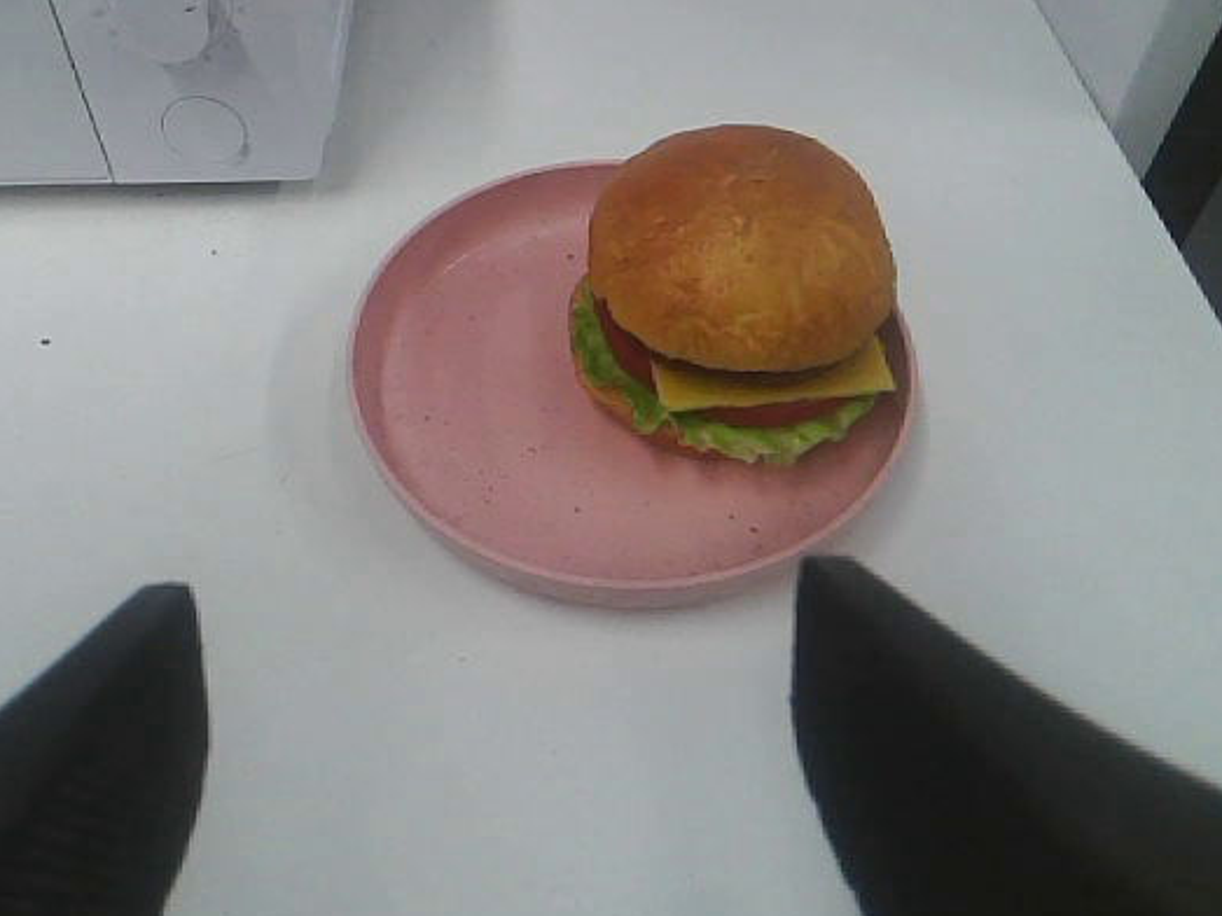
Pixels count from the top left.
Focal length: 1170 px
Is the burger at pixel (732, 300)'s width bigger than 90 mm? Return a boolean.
true
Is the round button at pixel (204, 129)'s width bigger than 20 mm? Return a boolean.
true
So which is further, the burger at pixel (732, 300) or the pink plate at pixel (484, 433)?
The pink plate, by depth.
